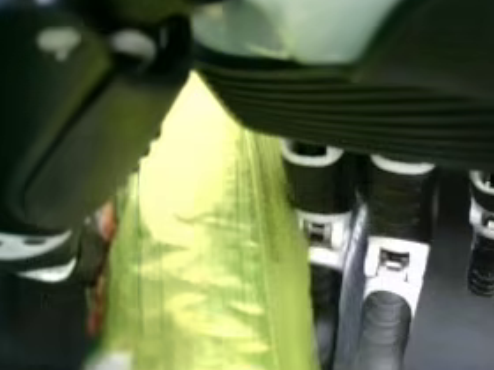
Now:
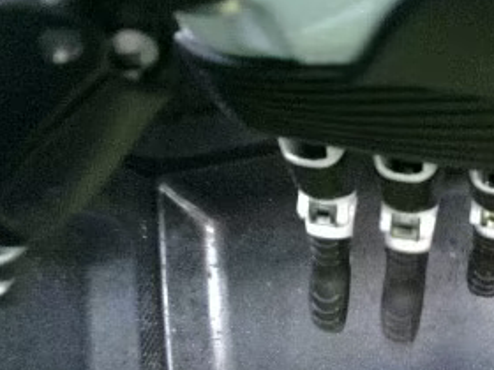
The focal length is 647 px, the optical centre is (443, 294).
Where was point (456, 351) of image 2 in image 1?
out of view
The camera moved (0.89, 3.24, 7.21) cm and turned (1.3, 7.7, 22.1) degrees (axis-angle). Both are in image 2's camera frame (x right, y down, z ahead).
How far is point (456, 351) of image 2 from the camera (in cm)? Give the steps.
In image 1: out of view, so can't triangulate
Estimated depth ≈ 37.6 cm
